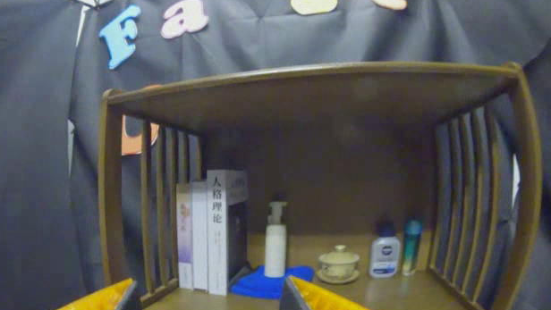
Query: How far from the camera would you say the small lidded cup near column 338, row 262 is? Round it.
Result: I'd say 52 cm.
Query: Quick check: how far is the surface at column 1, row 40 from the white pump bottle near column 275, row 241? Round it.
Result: Roughly 128 cm in a straight line.
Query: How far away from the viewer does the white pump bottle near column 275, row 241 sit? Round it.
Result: 55 cm.
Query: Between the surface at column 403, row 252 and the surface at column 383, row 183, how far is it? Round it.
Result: Straight line: 18 cm.
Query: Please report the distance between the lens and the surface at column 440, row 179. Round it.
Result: It's 56 cm away.
